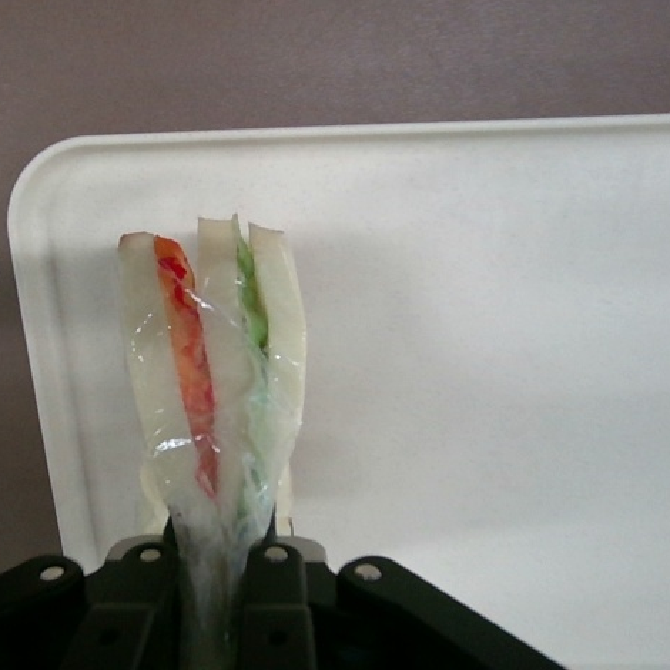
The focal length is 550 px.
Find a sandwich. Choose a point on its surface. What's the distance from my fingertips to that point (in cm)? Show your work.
Where the fingertips would meet: at (229, 512), depth ≈ 16.3 cm
Sandwich: at (218, 369), depth ≈ 13.8 cm
Forward = object depth − fingertip depth = 13.8 − 16.3 = -2.5 cm
Right of the fingertips ≈ -0.1 cm
Down from the fingertips ≈ -4.4 cm
Total distance = √(forward² + right² + down²) = √((-2.5)² + (-0.1)² + (-4.4)²) = 5.1 cm
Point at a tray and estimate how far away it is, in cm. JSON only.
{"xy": [496, 344], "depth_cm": 21.8}
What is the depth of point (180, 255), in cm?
15.3
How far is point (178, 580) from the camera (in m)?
0.115
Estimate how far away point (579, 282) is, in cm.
21.1
